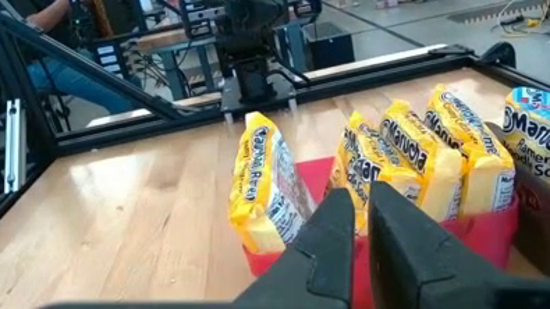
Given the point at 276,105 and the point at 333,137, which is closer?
the point at 333,137

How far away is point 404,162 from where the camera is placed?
1.001ft

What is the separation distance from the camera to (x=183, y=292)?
37.3 cm

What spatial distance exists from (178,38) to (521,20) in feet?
10.090

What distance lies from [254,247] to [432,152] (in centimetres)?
12.4

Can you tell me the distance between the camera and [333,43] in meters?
2.326

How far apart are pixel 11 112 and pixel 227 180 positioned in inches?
15.12

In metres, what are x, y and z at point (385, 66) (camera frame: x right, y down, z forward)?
(0.190, -0.152, 0.767)

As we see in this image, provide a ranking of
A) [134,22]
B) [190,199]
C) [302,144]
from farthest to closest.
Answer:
[134,22]
[302,144]
[190,199]

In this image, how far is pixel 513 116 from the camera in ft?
1.042

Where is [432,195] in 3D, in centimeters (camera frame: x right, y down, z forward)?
(9.4, 2.4, 26.6)

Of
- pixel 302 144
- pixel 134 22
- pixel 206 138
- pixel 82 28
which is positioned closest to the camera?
pixel 302 144

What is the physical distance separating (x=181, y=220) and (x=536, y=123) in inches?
13.47

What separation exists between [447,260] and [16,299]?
0.446 meters

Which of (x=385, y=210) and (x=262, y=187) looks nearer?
(x=385, y=210)

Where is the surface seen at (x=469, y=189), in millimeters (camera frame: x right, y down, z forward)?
(117, 21, 266)

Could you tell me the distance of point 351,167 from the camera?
1.100ft

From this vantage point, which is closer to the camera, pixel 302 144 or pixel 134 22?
pixel 302 144

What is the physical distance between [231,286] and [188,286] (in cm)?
3.8

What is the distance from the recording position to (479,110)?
1.855ft

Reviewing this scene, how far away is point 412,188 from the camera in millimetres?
268

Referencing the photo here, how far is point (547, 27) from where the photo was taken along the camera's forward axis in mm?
3536

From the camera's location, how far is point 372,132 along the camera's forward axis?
0.351m
